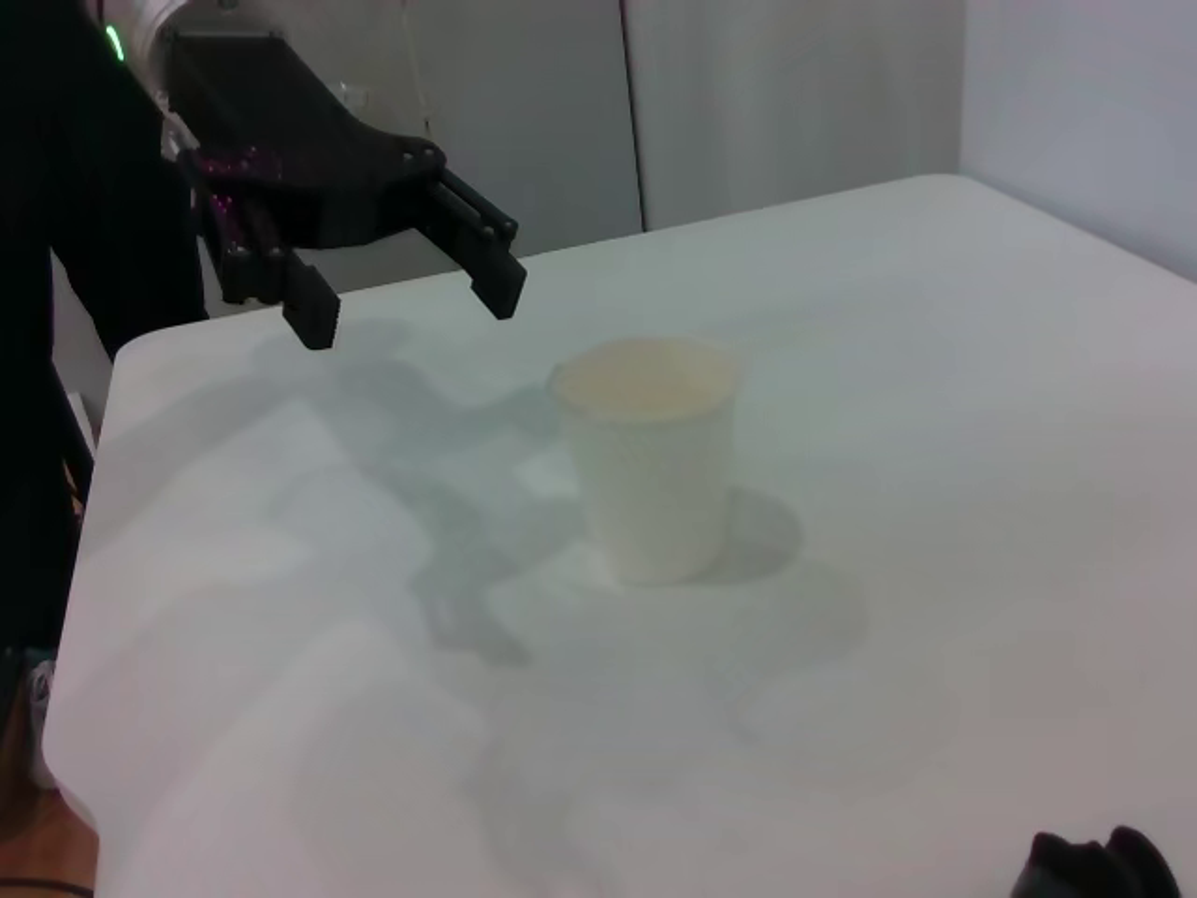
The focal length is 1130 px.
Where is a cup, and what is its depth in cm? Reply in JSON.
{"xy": [646, 459], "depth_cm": 41.2}
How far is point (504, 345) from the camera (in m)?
0.660
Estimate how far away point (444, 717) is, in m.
0.396
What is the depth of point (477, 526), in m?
0.498
